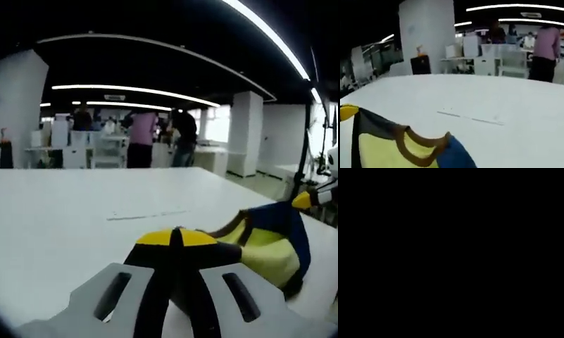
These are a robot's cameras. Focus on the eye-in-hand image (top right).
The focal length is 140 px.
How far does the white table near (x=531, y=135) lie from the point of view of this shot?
0.34m.
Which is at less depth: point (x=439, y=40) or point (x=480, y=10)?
Point (x=439, y=40).
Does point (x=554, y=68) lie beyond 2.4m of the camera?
No.
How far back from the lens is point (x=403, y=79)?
1.38m.
